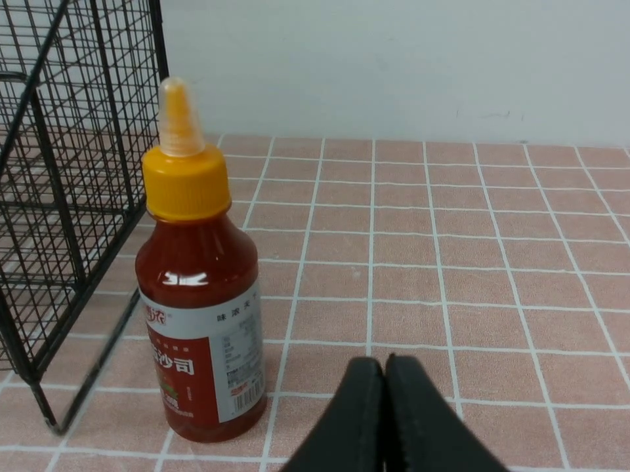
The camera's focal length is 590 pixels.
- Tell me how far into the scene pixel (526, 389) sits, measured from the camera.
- 0.32 metres
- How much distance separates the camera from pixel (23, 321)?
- 0.38 metres
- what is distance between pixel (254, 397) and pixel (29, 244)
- 0.26 metres
